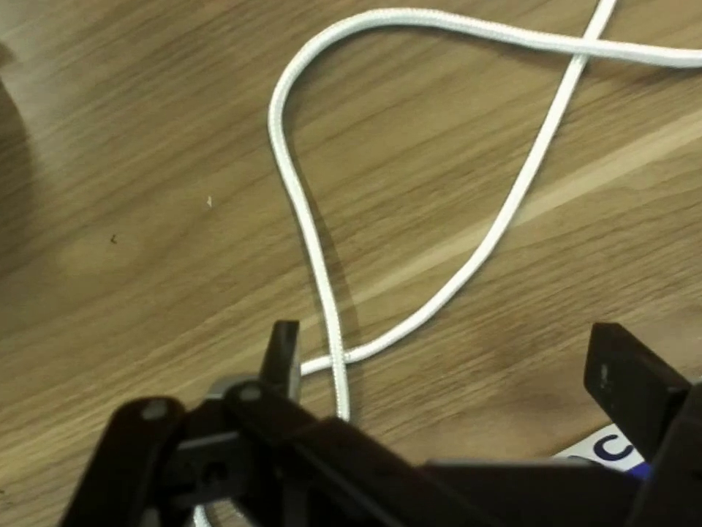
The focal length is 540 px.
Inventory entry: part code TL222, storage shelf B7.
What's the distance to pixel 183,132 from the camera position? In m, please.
0.244 meters
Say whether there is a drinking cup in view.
No, there isn't.
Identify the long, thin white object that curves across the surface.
It is a white cord or rope.
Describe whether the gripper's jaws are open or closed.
The gripper's jaws are open, with a wide gap between them.
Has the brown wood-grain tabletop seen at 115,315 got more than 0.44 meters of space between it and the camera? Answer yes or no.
no
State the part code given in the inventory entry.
TL222
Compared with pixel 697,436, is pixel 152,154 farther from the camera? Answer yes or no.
yes
